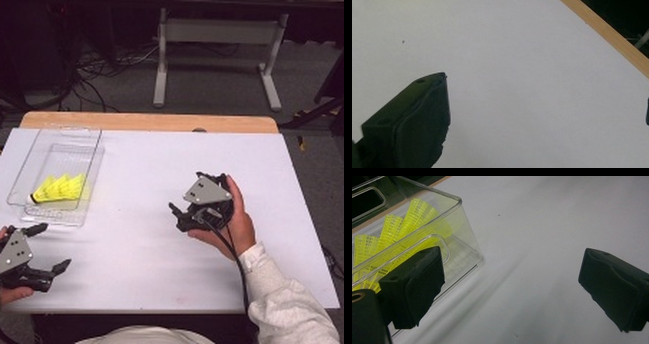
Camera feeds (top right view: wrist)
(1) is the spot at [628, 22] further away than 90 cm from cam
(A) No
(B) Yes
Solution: B
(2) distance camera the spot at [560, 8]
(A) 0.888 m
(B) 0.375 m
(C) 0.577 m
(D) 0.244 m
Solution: B
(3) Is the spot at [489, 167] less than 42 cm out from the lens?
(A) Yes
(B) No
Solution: A
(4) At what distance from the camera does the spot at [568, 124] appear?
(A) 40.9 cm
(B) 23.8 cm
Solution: B
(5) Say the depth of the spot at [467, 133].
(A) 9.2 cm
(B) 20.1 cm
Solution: B
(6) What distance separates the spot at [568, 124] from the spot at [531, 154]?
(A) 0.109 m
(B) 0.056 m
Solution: B
